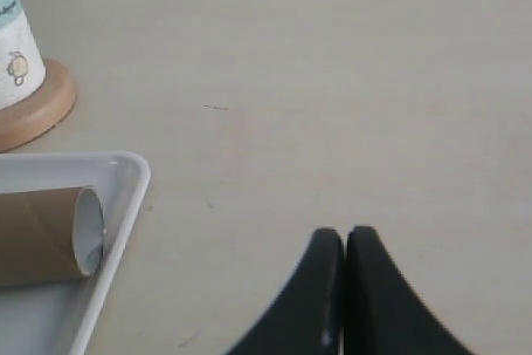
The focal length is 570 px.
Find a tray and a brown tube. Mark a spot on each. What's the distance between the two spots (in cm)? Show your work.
Tray: pixel (35, 329), depth ≈ 31.1 cm
Brown tube: pixel (42, 236), depth ≈ 30.7 cm
Gap across the image ≈ 5.1 cm
Depth gap = 31.1 - 30.7 = 0.4 cm
Distance = √(gap across the image² + depth gap²) = √(5.1² + 0.4²) = 5.1 cm
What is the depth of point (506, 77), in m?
0.511
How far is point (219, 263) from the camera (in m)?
0.346
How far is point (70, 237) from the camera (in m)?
0.309
